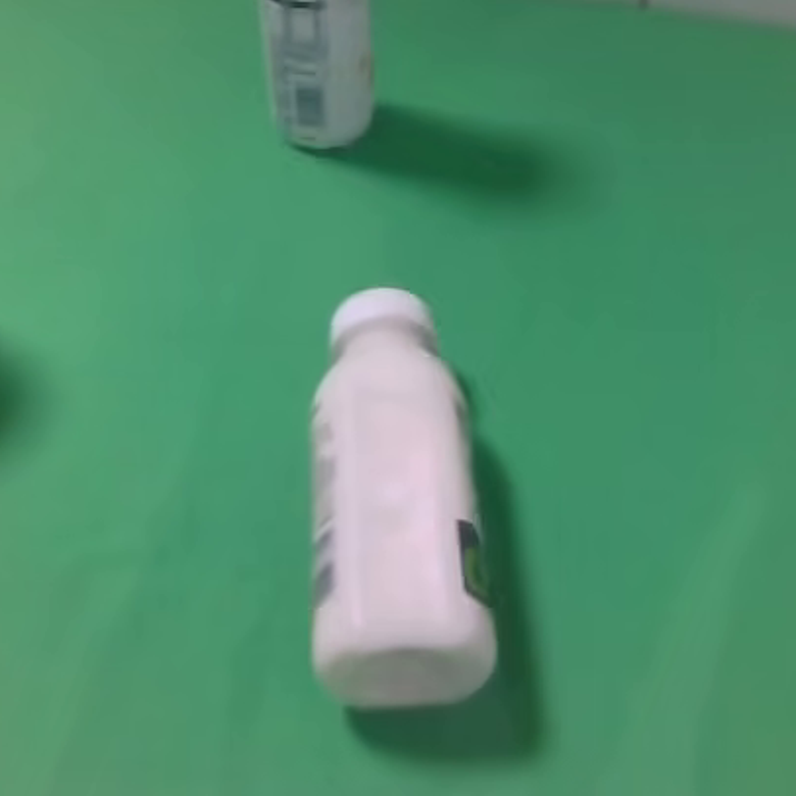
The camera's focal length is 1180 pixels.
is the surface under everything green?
Yes, it's green
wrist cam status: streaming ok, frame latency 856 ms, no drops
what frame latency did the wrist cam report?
856 ms
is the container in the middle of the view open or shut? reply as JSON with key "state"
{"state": "shut"}
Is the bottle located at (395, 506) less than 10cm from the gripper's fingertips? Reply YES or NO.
NO
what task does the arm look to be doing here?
Probably approaching a bottle to pick it up
